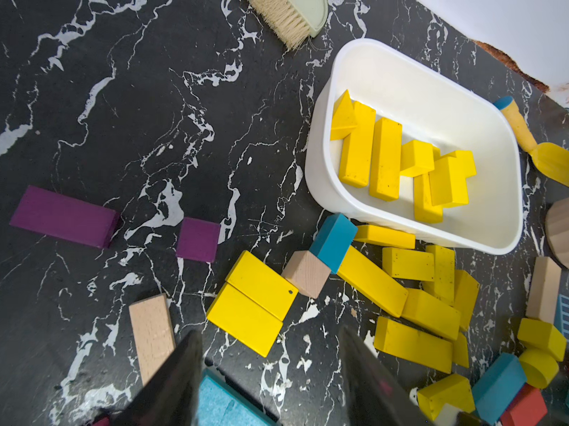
Operator: Robot self-check: advance 400 millimetres in gripper direction; still short of the ridged yellow block at (357, 148)? Reply YES or NO.
Robot: NO
Operator: In the direction the gripper is pointing, how far off is the white tub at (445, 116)? No need to be exact.
Robot: 242 millimetres
Operator: The white tub sideways from the fingers: how far? No need to be exact.
Robot: right: 209 millimetres
Operator: sideways + vertical offset from gripper axis to the ridged yellow block at (357, 148)
No need to be exact.
Robot: right: 93 millimetres and up: 24 millimetres
